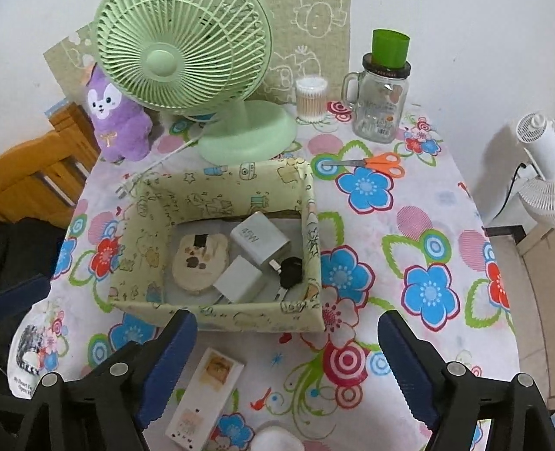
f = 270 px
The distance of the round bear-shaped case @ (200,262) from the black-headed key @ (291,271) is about 0.110 meters.
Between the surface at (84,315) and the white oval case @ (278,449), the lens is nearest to the white oval case @ (278,449).
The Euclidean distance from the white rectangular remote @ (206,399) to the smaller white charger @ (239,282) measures 0.132 meters.
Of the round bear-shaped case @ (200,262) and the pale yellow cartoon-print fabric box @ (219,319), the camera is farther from the round bear-shaped case.
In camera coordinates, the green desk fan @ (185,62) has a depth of 0.223 meters.
